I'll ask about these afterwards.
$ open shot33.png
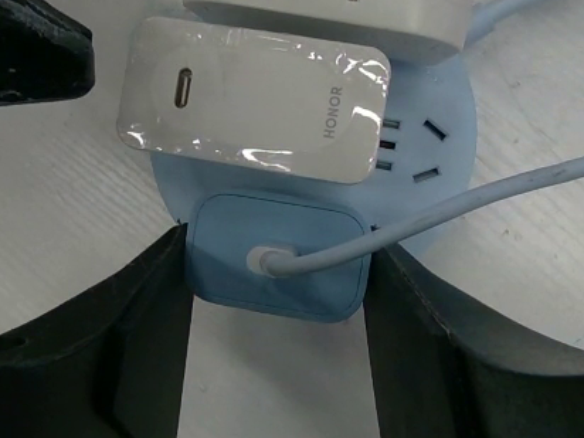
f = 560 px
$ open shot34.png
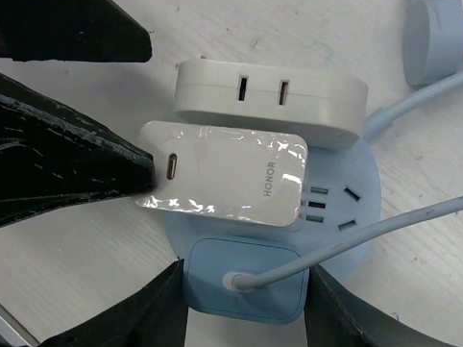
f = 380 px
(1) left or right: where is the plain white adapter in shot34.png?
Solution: right
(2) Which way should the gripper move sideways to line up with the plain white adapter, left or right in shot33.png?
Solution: right
